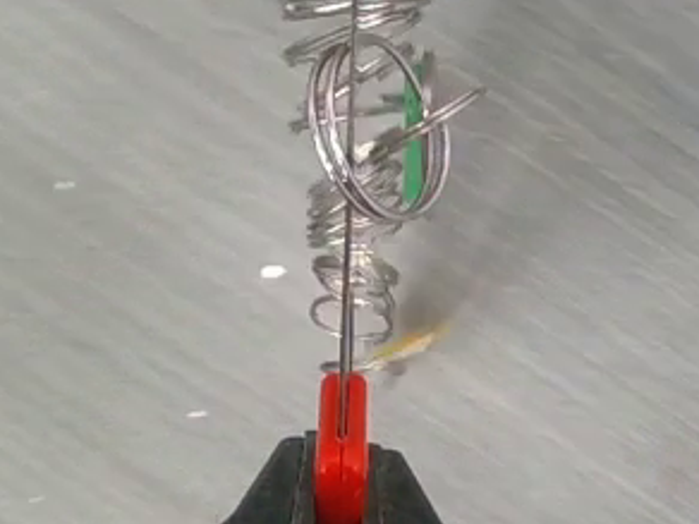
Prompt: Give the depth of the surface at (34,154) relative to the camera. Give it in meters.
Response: approximately 0.334 m

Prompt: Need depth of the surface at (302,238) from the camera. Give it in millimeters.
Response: approximately 327 mm

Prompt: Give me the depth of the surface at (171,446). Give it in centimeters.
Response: approximately 34.8 cm

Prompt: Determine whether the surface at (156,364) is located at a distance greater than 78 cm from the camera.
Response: no

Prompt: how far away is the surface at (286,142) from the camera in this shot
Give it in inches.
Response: approximately 12.6 in

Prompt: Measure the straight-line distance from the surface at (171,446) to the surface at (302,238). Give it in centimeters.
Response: approximately 9.5 cm

